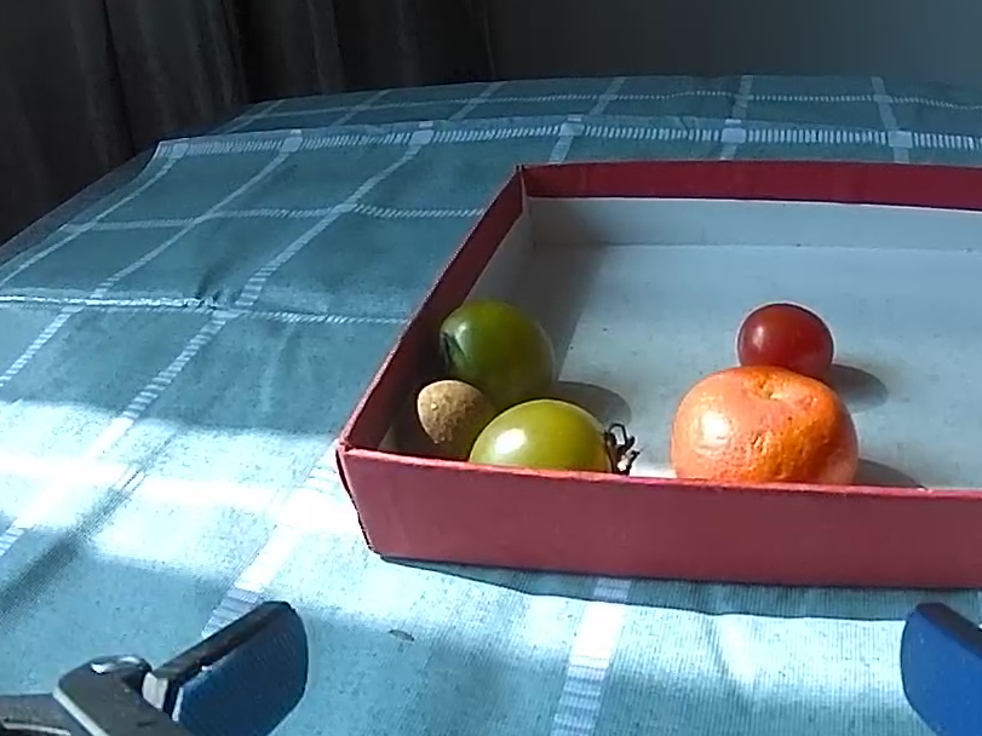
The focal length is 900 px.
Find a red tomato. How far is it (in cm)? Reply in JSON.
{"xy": [787, 340], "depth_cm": 24.9}
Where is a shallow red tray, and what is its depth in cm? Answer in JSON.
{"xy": [920, 538], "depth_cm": 18.2}
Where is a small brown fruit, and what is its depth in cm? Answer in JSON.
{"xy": [448, 417], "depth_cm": 22.4}
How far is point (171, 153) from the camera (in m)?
0.537
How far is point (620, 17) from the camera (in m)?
1.189
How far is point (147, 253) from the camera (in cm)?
40.4
